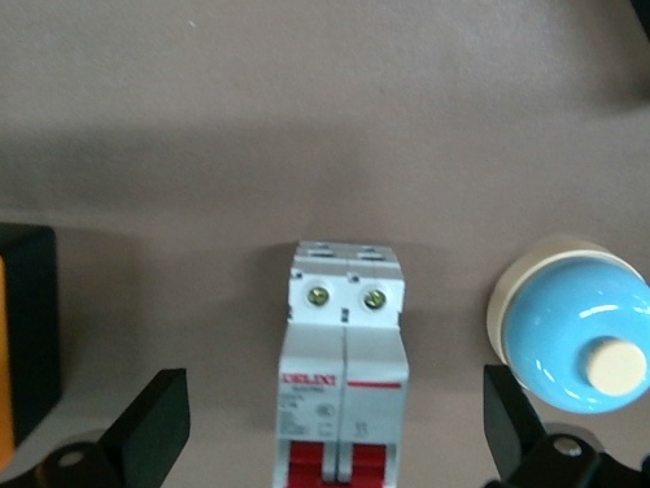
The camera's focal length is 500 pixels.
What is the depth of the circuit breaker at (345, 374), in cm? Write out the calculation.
Actual size ~ 3.6 cm
Edge pixels: (279, 370), (408, 379)
Apparent size = sqrt((408 - 279)**2 + (379 - 370)**2) = 129 px
Distance = focal length * actual size / apparent size = 500 * 3.6 / 129 = 14.0 cm
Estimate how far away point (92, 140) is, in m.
0.183
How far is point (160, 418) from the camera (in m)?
0.129
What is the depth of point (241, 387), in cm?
20.6
